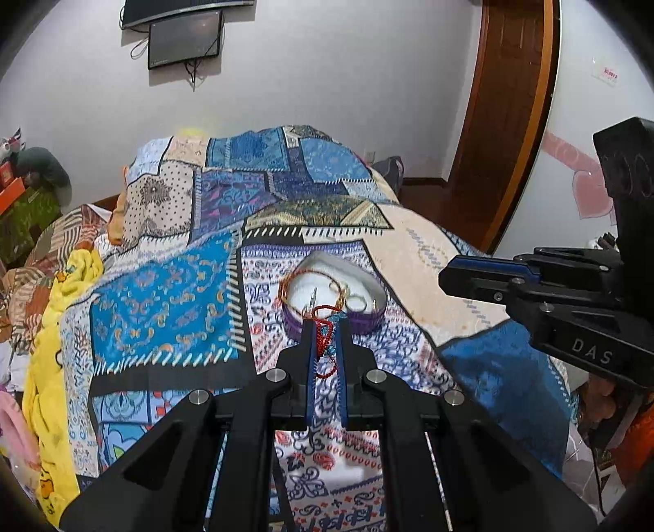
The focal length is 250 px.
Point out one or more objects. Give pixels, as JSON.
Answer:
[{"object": "thin red beaded bracelet", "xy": [323, 342]}, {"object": "yellow blanket", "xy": [53, 336]}, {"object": "dark screen", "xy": [184, 39]}]

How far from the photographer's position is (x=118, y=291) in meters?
0.229

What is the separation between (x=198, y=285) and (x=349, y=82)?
1572mm

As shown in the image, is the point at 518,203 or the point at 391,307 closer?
the point at 391,307

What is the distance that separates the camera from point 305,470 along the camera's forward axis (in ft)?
0.457

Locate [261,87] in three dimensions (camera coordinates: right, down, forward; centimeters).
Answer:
(-37.6, -99.7, 113.2)

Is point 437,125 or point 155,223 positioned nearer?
point 155,223

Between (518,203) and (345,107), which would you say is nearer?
(518,203)

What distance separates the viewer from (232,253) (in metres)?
0.296

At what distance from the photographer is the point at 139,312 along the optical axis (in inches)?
8.77

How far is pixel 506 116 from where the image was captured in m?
1.236

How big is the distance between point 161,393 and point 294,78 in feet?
5.101

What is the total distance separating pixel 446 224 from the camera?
171.6cm

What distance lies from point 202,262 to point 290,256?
11.7 centimetres

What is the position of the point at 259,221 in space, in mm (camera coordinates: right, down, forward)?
(-99, -62, 354)

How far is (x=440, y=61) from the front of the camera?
129.2 cm

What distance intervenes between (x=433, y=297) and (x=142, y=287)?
1.184 ft

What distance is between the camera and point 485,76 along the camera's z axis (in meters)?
1.265
